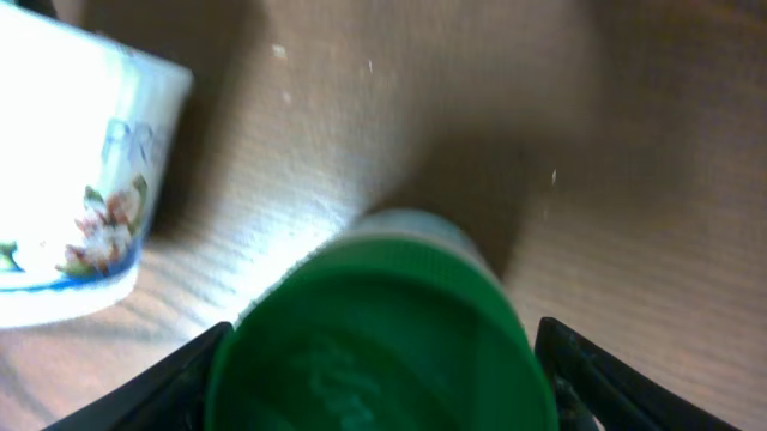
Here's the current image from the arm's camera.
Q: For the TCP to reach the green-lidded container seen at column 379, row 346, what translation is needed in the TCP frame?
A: To get to the green-lidded container: 0.0 centimetres right, 2.0 centimetres up and 1.8 centimetres back.
